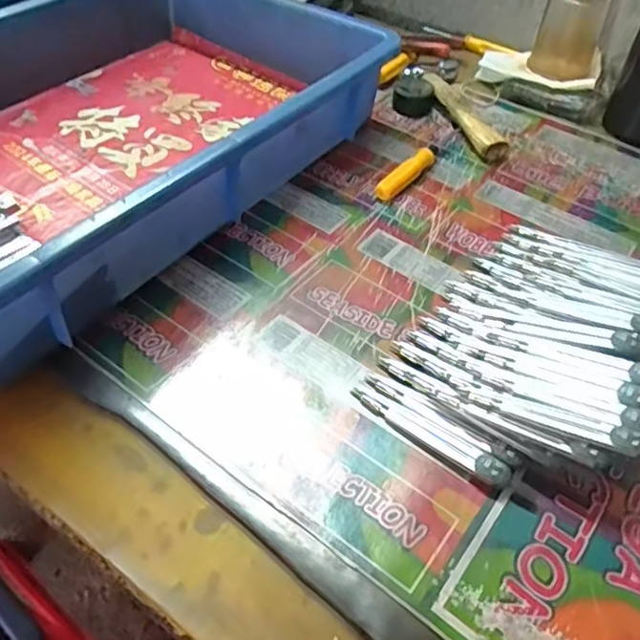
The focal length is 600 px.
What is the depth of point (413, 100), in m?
0.566
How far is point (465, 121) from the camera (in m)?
0.544
